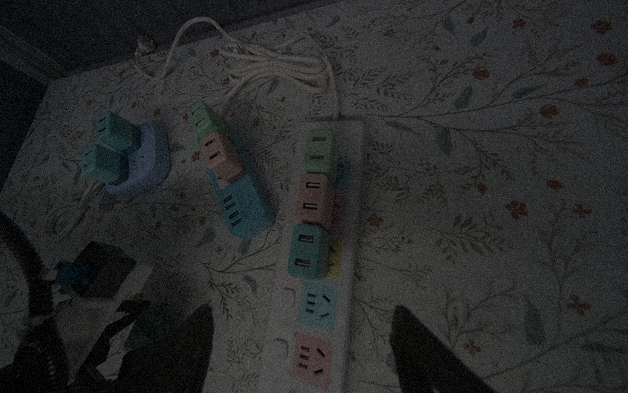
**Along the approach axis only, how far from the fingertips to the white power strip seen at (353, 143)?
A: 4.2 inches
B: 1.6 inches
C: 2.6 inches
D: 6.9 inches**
D

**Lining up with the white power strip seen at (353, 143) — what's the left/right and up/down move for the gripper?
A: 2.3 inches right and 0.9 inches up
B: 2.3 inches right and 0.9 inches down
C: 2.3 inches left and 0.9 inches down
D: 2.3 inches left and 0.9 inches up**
A

